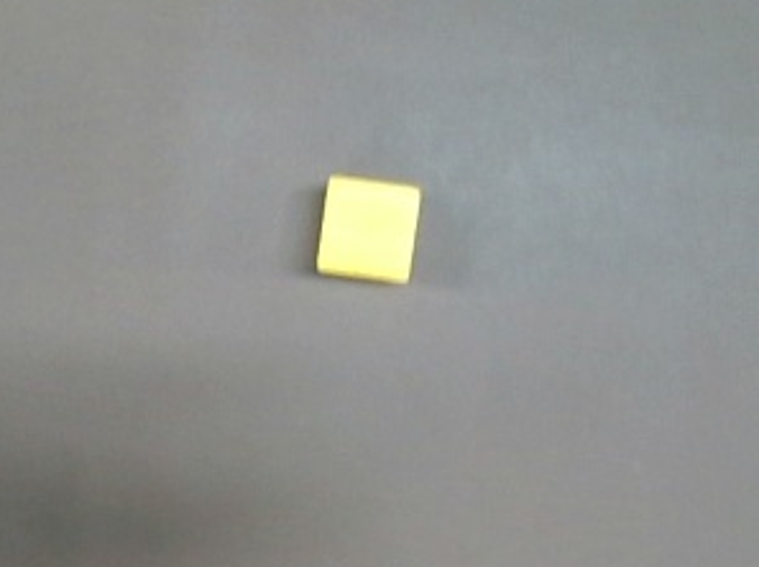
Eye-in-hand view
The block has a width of 0.053 meters.
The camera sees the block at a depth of 0.529 meters.
